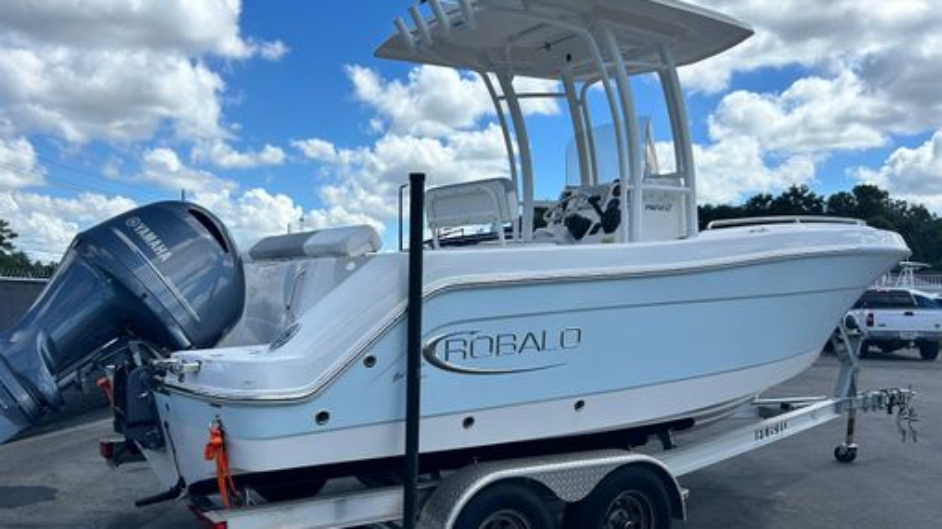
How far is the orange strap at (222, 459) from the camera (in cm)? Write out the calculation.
Opposite edges: (211, 423), (227, 508)
Actual size ≈ 39.2 cm
Size in pixels = √((227 − 211)² + (508 − 423)²) = 86 px
Focal length ≈ 850 px
Depth = focal length × actual size / size in pixels = 850 × 39.2 / 86 = 387.4 cm
